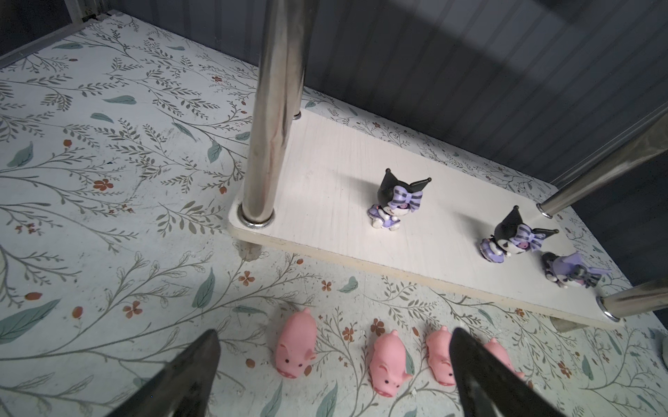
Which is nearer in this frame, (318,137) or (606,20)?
(318,137)

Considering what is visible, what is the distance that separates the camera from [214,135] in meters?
0.323

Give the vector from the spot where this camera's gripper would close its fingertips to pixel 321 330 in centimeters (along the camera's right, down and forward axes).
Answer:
(-1.2, 6.1, 13.5)

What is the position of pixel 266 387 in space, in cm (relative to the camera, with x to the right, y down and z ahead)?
(-5.5, 13.5, 18.9)

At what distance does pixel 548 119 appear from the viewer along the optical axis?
1.895 feet

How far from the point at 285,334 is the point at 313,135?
0.683 ft

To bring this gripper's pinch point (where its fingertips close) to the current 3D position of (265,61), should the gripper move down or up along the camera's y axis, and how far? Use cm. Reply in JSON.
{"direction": "up", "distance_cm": 11.2}

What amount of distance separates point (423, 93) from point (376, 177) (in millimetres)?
359

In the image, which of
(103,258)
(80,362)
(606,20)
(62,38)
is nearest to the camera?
(80,362)

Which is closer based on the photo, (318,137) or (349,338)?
(349,338)

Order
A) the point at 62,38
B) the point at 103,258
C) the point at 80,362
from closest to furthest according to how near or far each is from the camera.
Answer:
the point at 80,362
the point at 103,258
the point at 62,38

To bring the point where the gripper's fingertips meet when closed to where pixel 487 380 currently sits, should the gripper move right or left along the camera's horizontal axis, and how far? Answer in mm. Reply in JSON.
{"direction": "right", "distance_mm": 48}

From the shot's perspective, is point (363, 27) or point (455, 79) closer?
point (363, 27)

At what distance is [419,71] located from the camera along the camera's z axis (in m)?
0.508

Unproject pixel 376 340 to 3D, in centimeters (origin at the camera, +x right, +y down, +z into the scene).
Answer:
(4.2, 12.3, 23.3)

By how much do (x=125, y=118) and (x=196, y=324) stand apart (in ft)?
0.835

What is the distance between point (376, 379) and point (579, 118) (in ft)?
2.485

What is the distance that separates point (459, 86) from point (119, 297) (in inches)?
25.65

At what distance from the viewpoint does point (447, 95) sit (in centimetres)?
54.1

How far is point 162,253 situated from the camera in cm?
21.7

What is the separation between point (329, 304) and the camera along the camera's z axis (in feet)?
0.809

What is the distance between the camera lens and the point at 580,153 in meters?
0.647

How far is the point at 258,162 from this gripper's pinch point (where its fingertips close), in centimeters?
10.5

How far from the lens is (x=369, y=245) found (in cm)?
22.5

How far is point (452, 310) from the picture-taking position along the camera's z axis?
300mm

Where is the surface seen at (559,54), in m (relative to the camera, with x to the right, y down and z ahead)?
(0.459, -0.294, 0.477)

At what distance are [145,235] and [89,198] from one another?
6.2 centimetres
